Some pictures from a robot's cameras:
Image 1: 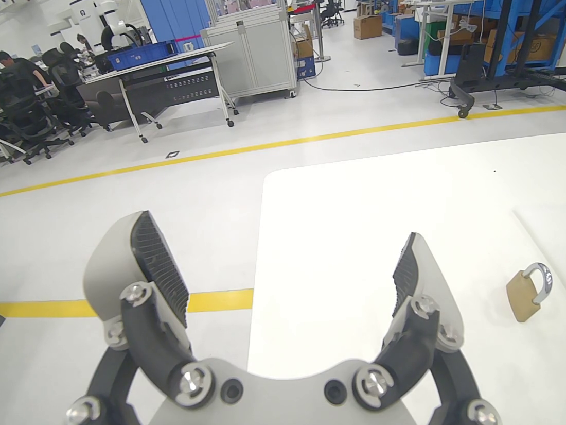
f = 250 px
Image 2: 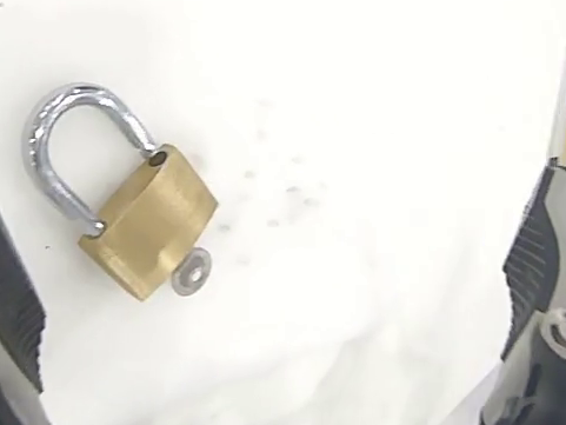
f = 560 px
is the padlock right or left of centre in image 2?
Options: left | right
left
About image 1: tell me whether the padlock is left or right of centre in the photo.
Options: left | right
right
